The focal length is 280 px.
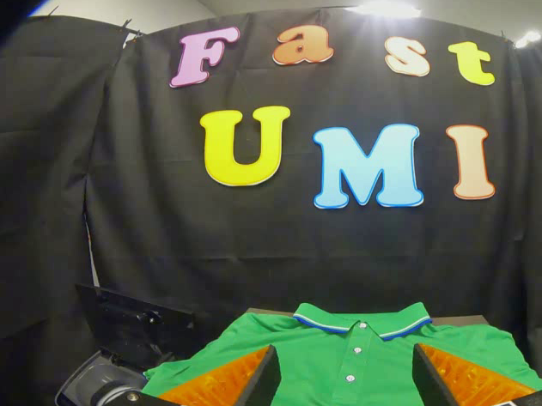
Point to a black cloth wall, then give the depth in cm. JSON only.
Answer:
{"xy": [343, 247], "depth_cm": 88.0}

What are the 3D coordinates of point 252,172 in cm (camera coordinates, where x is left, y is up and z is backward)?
(6.8, 12.1, -96.6)

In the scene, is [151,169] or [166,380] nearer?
[166,380]

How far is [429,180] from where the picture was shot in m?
0.81

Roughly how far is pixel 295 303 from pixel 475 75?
1.21 metres

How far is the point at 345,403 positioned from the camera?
18.8cm

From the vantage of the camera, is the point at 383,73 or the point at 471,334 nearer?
the point at 471,334

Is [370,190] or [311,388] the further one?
[370,190]

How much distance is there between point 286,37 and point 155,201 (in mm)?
871

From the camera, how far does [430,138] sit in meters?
0.82

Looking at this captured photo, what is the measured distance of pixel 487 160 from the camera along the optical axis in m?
0.75

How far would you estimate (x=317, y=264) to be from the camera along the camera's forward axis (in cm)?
89.7

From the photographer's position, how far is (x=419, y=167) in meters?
0.82

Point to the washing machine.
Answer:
(102, 380)

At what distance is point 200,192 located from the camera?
0.98 m

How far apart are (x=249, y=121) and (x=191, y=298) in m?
0.74

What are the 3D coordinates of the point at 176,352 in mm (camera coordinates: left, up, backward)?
(207, -314, -455)

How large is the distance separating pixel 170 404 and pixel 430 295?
957 mm

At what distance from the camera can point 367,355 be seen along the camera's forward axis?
25.7 cm
